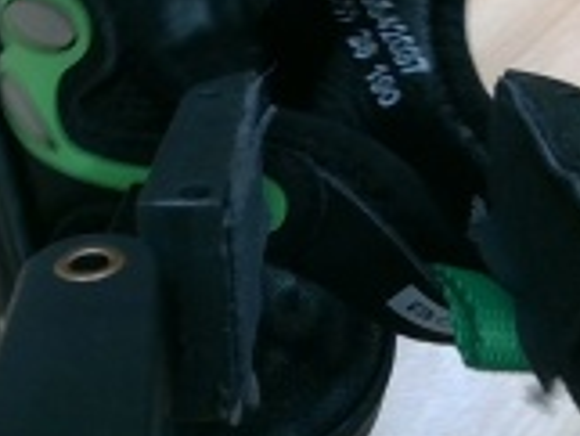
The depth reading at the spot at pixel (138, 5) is 0.11 m.
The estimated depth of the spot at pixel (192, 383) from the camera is 0.08 m.
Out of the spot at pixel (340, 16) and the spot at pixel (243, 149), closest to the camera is the spot at pixel (243, 149).
